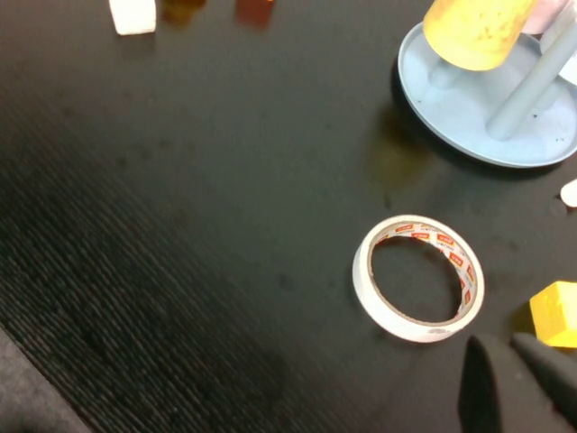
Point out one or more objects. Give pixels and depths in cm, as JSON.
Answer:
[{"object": "tape roll", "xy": [419, 279], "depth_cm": 39.0}]

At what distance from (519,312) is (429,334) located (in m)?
0.08

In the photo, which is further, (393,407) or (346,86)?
(346,86)

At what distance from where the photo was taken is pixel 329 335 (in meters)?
0.36

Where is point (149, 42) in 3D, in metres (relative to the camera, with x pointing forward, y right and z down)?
(0.447, -0.108, -0.147)

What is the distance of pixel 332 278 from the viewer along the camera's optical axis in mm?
377

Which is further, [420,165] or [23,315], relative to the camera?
[420,165]

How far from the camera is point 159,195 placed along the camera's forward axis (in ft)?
1.25

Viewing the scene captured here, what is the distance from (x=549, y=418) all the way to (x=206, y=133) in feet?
1.19

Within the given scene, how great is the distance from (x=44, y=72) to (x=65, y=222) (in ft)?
0.43

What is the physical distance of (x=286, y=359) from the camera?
343 mm

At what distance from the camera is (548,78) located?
417 mm

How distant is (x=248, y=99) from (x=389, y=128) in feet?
0.39

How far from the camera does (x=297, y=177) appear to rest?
0.41 meters

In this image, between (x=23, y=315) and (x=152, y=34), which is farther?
(x=152, y=34)

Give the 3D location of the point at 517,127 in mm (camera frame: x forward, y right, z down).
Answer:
(461, 198, -80)

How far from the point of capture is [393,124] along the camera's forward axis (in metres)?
0.46

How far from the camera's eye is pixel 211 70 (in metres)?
0.45
